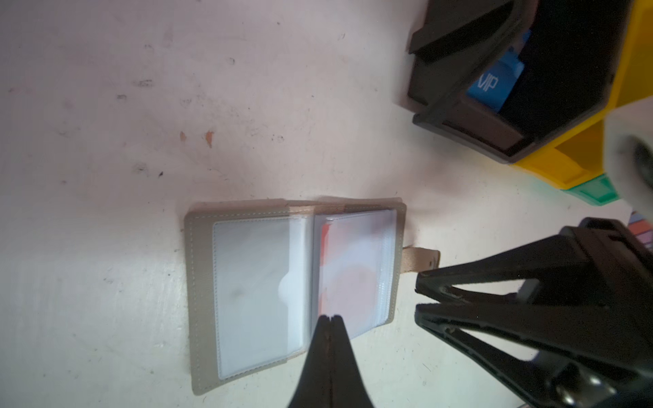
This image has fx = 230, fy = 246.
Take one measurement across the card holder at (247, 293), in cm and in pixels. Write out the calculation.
Real size ≈ 15.6 cm
Edge pixels: (187, 299), (396, 289)
Apparent size = √((396 − 187)² + (299 − 289)²) = 209 px
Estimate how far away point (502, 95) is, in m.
0.199
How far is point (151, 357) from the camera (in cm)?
13.0
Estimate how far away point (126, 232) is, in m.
0.116
